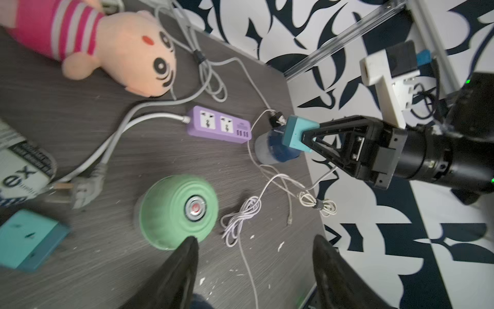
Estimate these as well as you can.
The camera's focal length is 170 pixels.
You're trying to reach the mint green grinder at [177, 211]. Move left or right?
left
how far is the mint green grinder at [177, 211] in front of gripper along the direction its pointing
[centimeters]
7.9
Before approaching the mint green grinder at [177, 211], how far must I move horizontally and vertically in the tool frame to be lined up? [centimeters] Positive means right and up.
-8.2, -5.7
